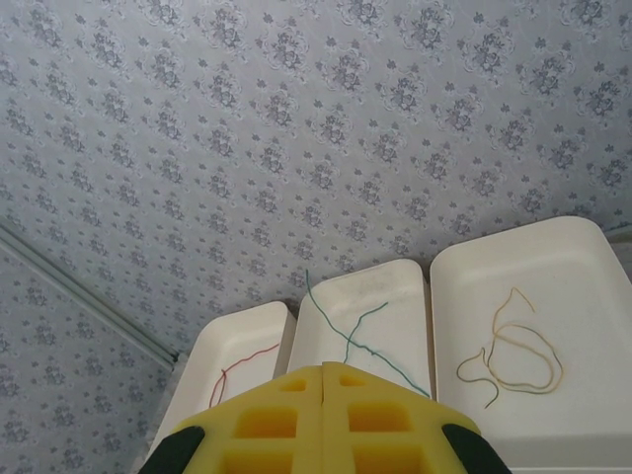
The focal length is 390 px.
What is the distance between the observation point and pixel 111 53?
553 millimetres

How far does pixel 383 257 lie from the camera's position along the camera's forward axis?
75.0 centimetres

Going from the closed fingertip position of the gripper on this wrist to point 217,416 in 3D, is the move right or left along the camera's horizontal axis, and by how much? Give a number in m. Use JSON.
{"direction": "left", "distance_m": 0.019}

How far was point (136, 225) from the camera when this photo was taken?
769 millimetres

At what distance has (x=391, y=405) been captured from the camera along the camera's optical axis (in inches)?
2.80

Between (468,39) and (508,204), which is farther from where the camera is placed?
(508,204)

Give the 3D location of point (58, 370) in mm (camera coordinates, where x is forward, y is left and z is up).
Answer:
(820, 556, -287)

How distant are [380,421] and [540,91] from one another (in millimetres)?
583

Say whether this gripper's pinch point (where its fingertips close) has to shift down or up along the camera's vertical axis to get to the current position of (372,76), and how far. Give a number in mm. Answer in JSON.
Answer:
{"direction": "up", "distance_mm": 259}

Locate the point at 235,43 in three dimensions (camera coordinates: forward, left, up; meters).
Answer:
(0.525, 0.112, 0.266)

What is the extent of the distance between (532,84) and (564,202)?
21.9cm

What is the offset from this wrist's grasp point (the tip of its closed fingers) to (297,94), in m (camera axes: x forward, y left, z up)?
(0.468, 0.030, 0.244)

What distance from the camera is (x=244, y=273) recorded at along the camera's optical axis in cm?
82.4

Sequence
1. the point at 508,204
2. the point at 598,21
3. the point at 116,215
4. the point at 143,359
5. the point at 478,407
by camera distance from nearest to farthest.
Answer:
the point at 598,21 → the point at 478,407 → the point at 508,204 → the point at 116,215 → the point at 143,359

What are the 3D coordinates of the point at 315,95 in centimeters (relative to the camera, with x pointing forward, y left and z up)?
(55.9, 0.3, 20.7)

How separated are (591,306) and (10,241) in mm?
1082

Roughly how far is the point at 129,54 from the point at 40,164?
305mm

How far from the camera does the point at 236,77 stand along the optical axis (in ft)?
1.82

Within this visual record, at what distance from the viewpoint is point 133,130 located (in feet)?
2.07

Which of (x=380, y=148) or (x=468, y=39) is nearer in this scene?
(x=468, y=39)

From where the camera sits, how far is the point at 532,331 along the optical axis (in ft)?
1.88

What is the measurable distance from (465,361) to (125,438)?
793mm

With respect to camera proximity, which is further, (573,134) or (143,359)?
(143,359)

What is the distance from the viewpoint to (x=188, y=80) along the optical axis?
1.855ft

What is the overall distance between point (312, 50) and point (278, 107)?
0.10 meters

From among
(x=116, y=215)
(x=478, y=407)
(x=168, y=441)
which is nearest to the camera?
(x=168, y=441)

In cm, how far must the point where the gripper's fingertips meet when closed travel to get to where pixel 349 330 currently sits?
69.2
